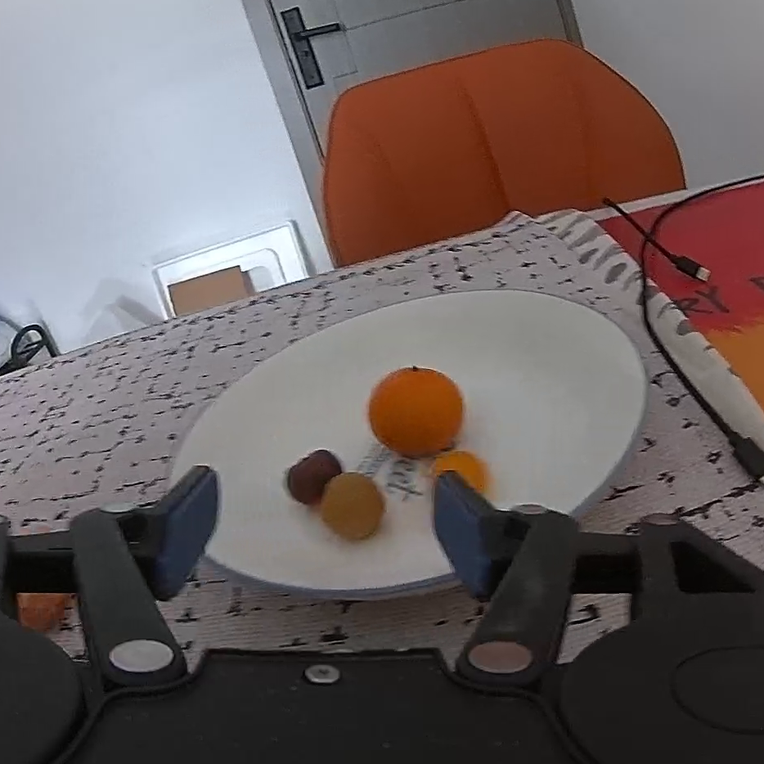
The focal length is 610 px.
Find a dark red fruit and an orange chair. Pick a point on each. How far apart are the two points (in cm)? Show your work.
Dark red fruit: pixel (314, 474), depth ~ 25.2 cm
Orange chair: pixel (502, 147), depth ~ 76.3 cm
Gap in the image plane ~ 39.2 cm
Depth gap = 76.3 - 25.2 = 51.1 cm
Total distance = sqrt(gap in the image plane**2 + depth gap**2) = sqrt(39.2**2 + 51.1**2) = 64.4 cm
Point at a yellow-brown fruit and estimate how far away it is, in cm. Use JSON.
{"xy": [352, 505], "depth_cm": 22.6}
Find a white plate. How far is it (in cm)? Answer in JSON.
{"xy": [551, 335], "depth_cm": 27.7}
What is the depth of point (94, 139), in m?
1.699
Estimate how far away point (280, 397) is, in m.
0.318
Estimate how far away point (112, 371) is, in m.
0.510
